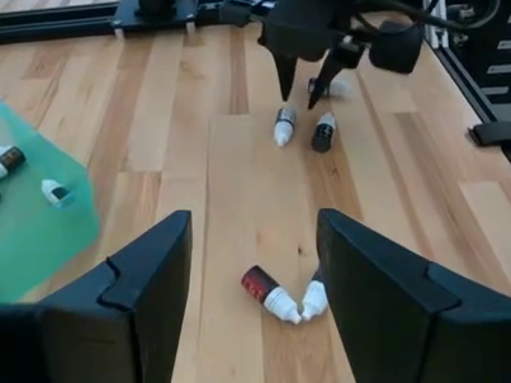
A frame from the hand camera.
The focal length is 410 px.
Query: Before approaching the white cap at (x=280, y=305), how far must I move horizontally and vertically to be lined up (cm)? Reply in plain English.
Result: 3.1 centimeters to the right and 13.2 centimeters down, then it's aligned.
Query: Is the white cap at (x=280, y=305) still farther away than 6 centimeters along the line the tool tip is pointing?
Result: Yes.
